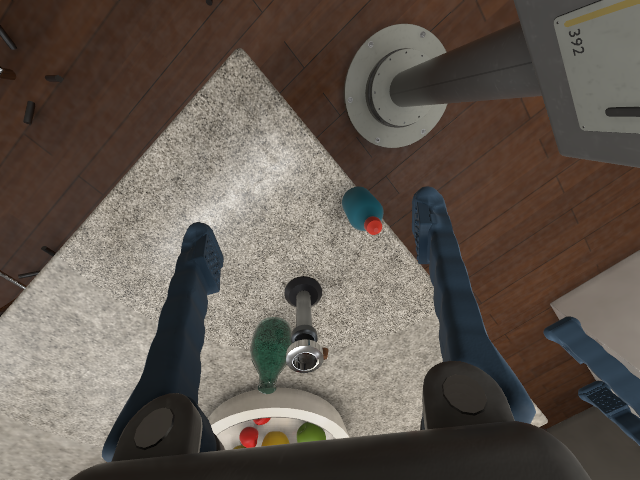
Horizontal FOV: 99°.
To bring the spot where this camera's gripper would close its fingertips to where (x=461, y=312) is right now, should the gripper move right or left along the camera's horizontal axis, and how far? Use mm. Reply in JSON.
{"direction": "right", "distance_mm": 50}

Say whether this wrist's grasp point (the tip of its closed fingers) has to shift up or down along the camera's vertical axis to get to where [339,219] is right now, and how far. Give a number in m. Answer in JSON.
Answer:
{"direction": "up", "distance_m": 0.040}

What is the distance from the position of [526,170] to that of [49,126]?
2592 mm

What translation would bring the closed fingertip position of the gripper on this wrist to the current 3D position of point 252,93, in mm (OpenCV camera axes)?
(-126, -273, 346)

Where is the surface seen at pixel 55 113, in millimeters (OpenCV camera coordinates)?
(-1295, -619, 1327)

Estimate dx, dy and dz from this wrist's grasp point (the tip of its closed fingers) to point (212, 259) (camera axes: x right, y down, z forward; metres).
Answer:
(-0.057, 0.020, -0.021)

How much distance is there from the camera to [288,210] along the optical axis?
62.5 centimetres

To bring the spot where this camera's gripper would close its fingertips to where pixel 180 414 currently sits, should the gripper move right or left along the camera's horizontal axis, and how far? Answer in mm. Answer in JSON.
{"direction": "left", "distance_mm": 31}

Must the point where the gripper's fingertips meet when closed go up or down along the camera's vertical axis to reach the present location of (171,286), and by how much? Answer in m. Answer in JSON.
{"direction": "down", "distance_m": 0.030}

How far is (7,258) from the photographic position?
5.311ft

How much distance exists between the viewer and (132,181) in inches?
22.63

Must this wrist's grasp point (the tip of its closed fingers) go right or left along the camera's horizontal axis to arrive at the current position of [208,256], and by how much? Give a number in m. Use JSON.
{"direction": "left", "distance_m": 0.056}

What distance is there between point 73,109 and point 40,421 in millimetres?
1338

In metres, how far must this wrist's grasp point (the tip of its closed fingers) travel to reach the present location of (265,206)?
0.462

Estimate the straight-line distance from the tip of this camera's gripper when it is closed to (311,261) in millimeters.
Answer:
513

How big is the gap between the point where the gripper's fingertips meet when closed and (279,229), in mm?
476

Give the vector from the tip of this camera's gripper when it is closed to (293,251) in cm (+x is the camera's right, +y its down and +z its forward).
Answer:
(-6.1, 3.7, 49.3)

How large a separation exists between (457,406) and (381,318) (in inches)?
29.78

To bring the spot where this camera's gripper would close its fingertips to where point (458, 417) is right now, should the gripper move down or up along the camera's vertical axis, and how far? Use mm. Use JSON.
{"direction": "down", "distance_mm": 48}

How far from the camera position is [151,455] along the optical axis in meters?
0.063
